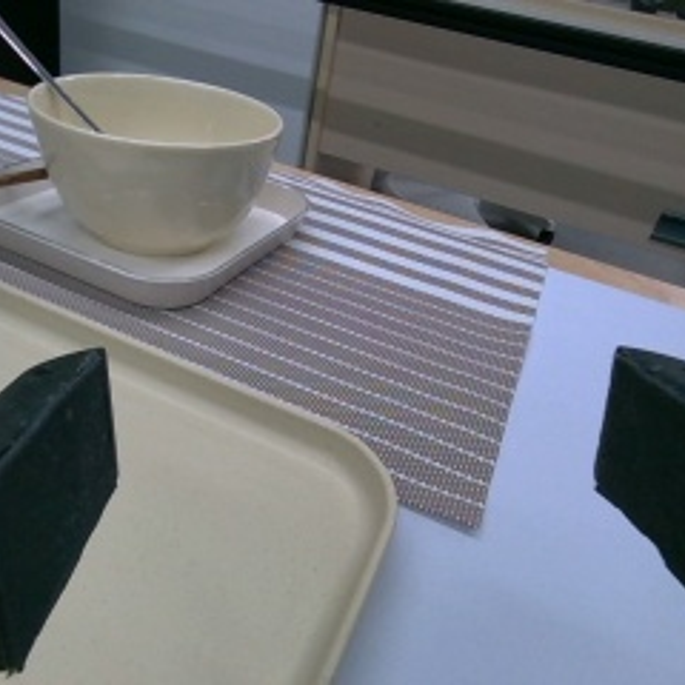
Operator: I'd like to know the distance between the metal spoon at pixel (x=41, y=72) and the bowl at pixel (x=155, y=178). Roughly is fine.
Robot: 10 cm.
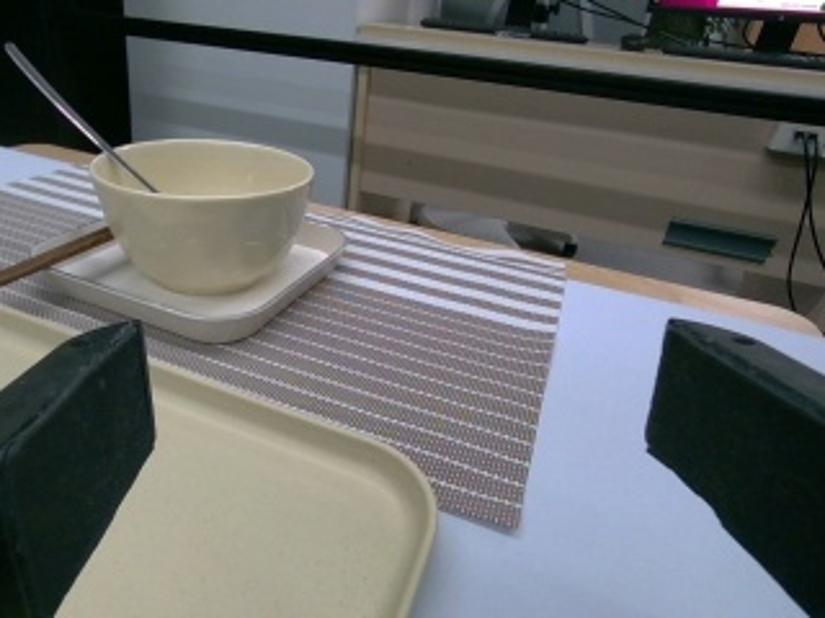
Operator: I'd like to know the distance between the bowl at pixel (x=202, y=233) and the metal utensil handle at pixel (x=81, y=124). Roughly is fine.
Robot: 10 cm.
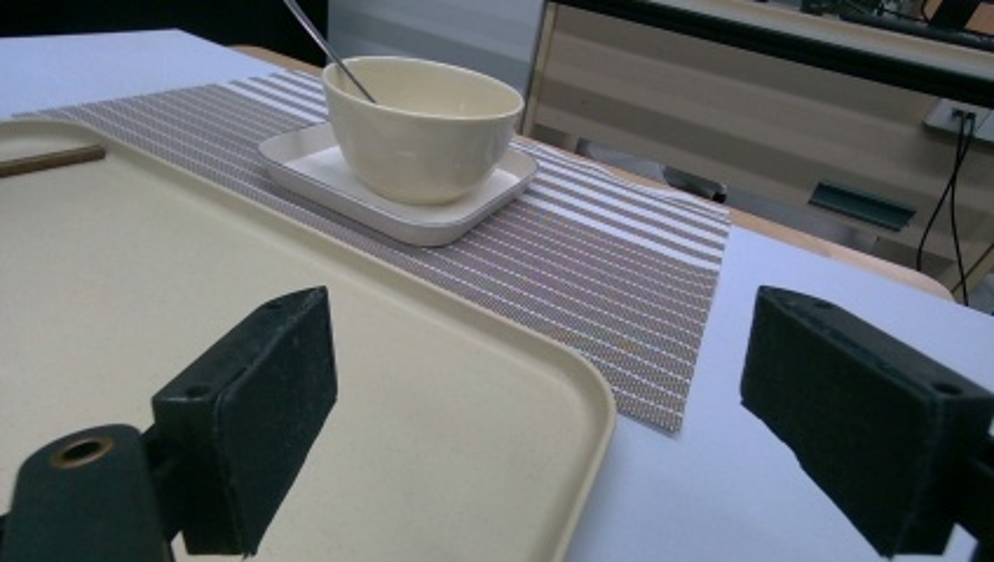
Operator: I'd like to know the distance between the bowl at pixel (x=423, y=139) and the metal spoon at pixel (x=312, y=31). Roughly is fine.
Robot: 11 cm.
